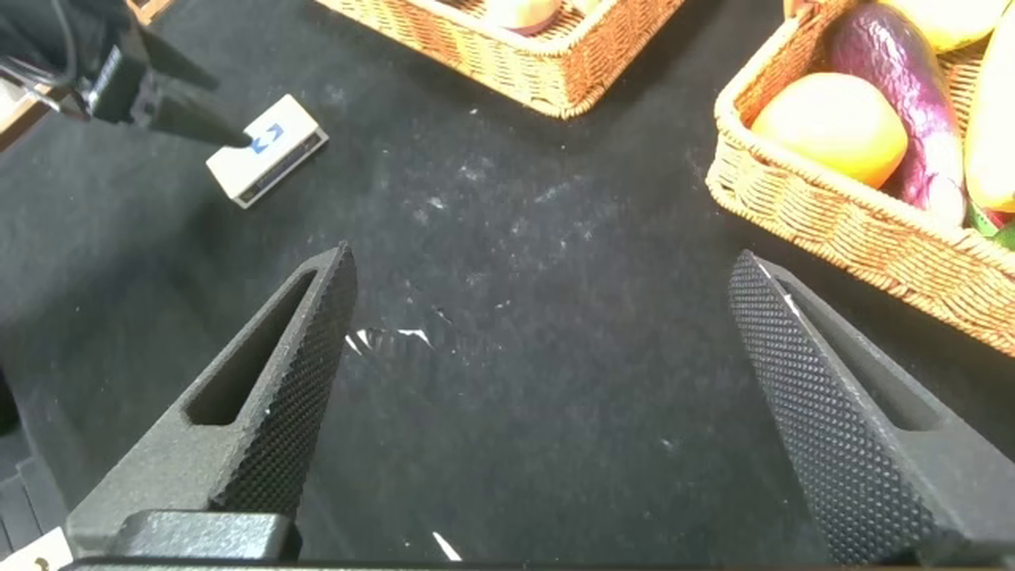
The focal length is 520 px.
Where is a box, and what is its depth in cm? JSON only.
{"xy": [268, 149], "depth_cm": 44.7}
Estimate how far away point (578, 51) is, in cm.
34.7
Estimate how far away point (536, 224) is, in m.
0.36
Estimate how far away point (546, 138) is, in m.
0.39
